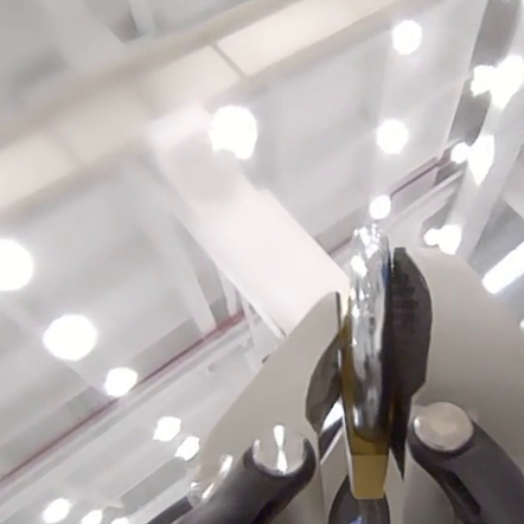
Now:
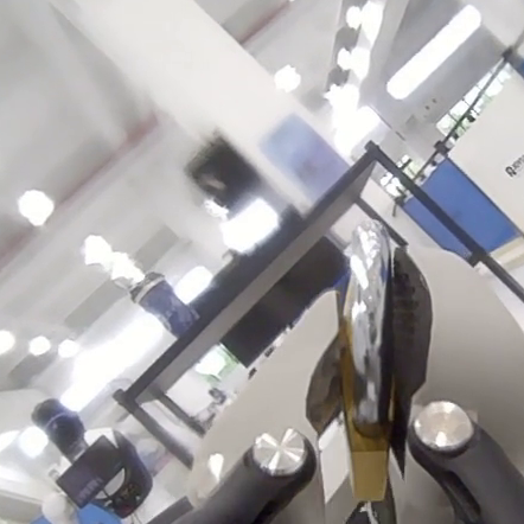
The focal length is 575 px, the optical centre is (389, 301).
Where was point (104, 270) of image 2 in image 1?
[171, 449]
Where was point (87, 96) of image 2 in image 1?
[187, 289]
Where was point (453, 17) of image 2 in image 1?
out of view
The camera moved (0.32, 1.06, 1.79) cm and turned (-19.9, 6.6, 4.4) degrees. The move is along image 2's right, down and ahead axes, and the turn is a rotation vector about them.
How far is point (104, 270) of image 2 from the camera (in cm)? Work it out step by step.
Match in image 1: (171, 449)
Lens distortion: small
With the camera's turn undone = (171, 449) rotated by (19.9, -6.6, -4.4) degrees = (105, 267)
Shift in y = 267 - 270 = -3 px, too small to triangulate
Depth by eye ≈ 591.3 cm
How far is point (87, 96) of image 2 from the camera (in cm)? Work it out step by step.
Match in image 1: (187, 289)
Lens distortion: too large to triangulate
Depth by eye ≈ 414.9 cm
